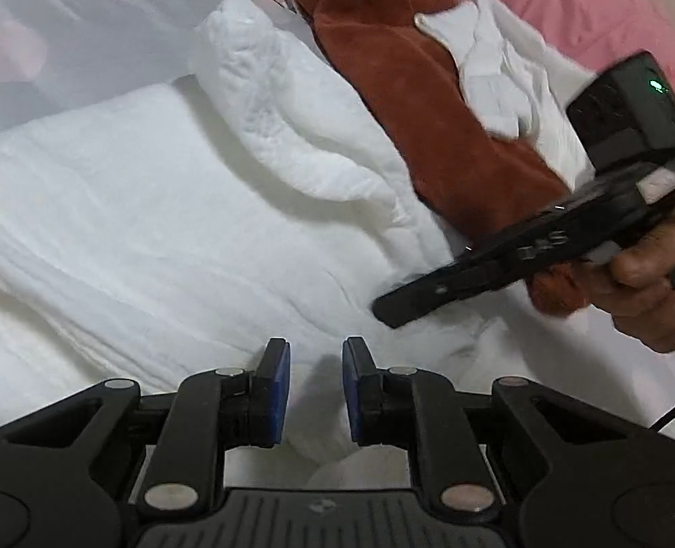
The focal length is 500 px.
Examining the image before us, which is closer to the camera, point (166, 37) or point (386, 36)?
point (166, 37)

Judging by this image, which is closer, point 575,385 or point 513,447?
point 513,447

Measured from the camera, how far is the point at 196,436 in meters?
0.074

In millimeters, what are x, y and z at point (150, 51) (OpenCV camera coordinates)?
(-135, -157, 311)

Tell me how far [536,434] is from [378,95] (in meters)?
0.368

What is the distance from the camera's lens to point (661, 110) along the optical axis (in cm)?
19.7

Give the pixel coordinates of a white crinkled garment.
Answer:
(130, 212)

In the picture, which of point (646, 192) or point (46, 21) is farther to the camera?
point (46, 21)

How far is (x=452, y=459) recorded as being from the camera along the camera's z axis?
0.070 meters

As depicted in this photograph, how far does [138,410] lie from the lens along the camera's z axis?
0.085 meters

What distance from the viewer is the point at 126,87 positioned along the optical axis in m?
0.275

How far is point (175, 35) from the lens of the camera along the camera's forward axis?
1.118ft

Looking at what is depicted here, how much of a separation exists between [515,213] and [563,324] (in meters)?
0.116

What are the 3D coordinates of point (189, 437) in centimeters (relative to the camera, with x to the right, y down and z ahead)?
(-2.4, 2.7, 7.4)

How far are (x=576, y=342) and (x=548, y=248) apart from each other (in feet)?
0.920

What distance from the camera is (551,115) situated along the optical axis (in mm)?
527

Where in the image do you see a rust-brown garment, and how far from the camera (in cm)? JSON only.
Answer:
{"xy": [353, 3], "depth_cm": 48.4}

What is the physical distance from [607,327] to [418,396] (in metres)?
0.475

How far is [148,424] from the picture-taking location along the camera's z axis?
8.4 centimetres
